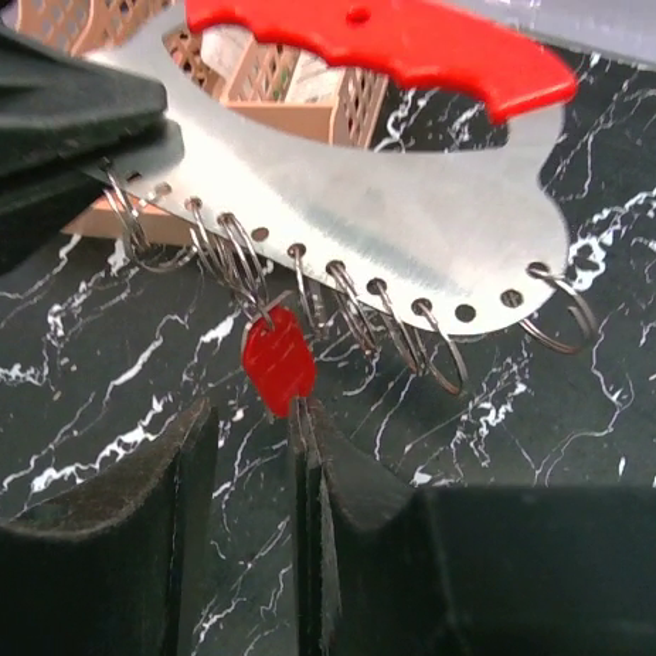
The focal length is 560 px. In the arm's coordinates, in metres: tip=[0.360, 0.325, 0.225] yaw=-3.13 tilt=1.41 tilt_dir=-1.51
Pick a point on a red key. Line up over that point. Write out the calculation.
Red key: at (281, 363)
Where the gripper would land: (356, 543)
Error right in the image ≈ 0.007 m (measured parallel to the ground, though from here the point appears left of the landing spot)
Error up in the image ≈ 0.014 m
Image right, in the arm's axes = (cos(yaw), sin(yaw)) = (cos(-3.13), sin(-3.13)) = (-1.000, -0.012)
Image up, in the arm's axes = (-sin(yaw), cos(yaw)) = (0.012, -1.000)
Move = error right × image right + error up × image up = 0.007 × (-1.000, -0.012) + 0.014 × (0.012, -1.000) = (-0.007, -0.014) m
Goal = tip + move = (0.360, 0.325) + (-0.007, -0.014) = (0.353, 0.311) m
Distance to move = √((-0.007)² + (-0.014)²) = 0.016 m
Lined up to begin with (within 0.02 m)? 0.016 < 0.02, so yes
